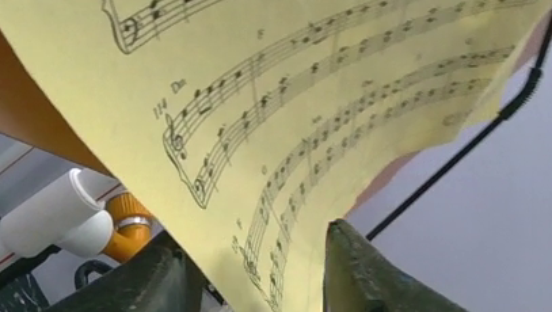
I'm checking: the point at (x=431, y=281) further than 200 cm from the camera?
nope
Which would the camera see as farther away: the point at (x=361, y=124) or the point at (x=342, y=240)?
the point at (x=361, y=124)
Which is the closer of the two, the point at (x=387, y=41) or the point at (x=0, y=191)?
the point at (x=387, y=41)
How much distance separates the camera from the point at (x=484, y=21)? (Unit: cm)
about 21.9 cm
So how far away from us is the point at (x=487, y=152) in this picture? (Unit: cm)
about 75.6 cm
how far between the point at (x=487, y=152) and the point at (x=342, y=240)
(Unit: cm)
about 68.4 cm
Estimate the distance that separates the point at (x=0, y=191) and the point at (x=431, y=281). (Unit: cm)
about 66.1 cm
